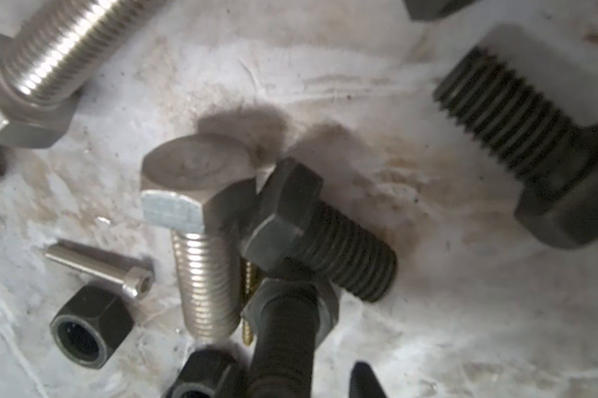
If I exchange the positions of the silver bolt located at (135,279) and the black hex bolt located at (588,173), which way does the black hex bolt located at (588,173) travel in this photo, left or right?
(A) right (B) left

B

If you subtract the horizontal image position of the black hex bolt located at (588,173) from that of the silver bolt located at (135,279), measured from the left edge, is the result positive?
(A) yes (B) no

B

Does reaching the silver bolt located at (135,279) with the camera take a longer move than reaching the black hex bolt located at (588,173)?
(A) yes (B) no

A

